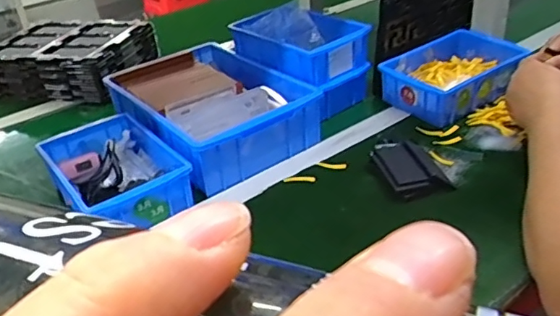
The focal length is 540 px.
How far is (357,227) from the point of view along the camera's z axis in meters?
0.64

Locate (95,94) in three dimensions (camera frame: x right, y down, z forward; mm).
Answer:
(-339, -116, 995)

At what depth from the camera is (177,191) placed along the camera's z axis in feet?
2.19

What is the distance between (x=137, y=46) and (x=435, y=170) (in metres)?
0.69

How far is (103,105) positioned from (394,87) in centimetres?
52.7

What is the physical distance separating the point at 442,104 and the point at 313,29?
27.9cm

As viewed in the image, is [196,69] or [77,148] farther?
[196,69]

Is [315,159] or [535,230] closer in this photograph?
[535,230]

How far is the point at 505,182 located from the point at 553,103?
0.12 metres

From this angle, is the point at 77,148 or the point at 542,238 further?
the point at 77,148

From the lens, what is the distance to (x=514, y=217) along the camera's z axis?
2.034ft

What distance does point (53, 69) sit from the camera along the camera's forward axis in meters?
0.99

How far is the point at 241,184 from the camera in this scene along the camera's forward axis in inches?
28.52

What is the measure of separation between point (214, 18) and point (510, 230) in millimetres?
1345

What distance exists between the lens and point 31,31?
1.16m

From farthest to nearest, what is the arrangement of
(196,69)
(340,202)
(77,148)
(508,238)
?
(196,69)
(77,148)
(340,202)
(508,238)

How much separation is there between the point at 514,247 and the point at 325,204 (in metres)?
0.22

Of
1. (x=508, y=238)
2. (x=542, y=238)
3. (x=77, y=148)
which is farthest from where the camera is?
(x=77, y=148)

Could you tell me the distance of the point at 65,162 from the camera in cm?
75.5

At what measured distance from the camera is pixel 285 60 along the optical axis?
33.28 inches

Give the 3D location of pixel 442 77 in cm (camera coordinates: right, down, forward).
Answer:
(27.2, -13.5, 91.2)

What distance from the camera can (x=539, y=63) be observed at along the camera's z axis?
705 millimetres

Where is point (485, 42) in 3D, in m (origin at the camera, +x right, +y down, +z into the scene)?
(0.381, -0.214, 1.009)
